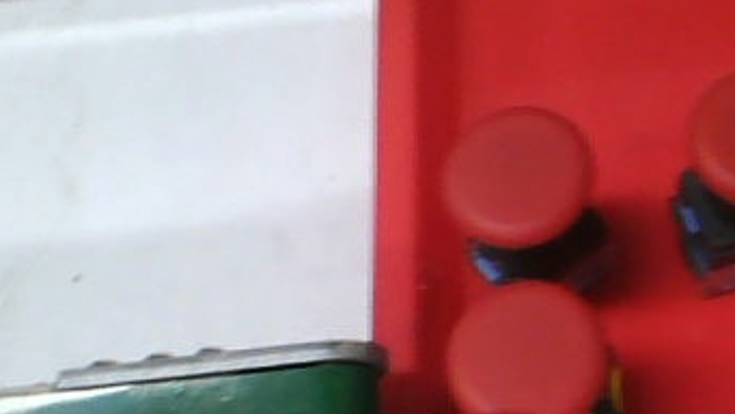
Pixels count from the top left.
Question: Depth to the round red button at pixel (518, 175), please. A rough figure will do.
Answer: about 264 millimeters

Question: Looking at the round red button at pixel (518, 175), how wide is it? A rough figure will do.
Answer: about 37 millimeters

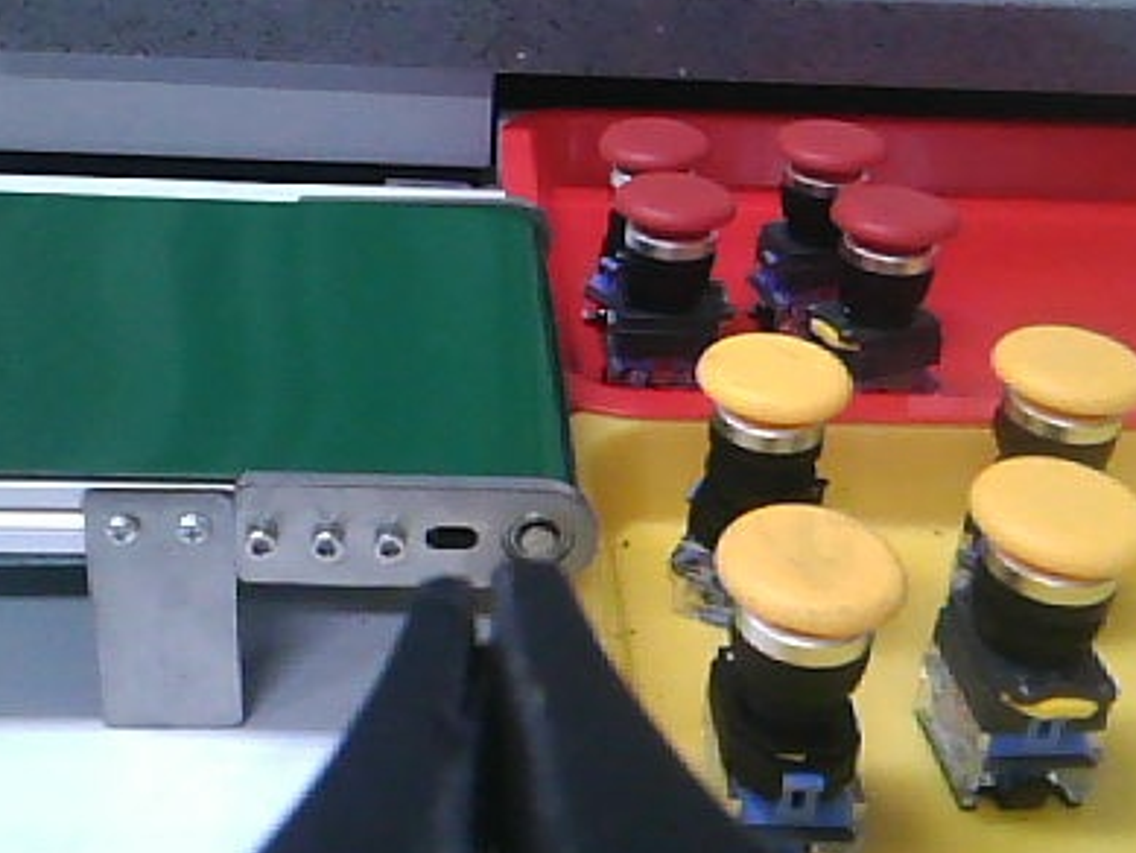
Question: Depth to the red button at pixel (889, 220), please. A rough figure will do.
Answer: about 438 millimeters

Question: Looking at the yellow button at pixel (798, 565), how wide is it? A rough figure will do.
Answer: about 36 millimeters

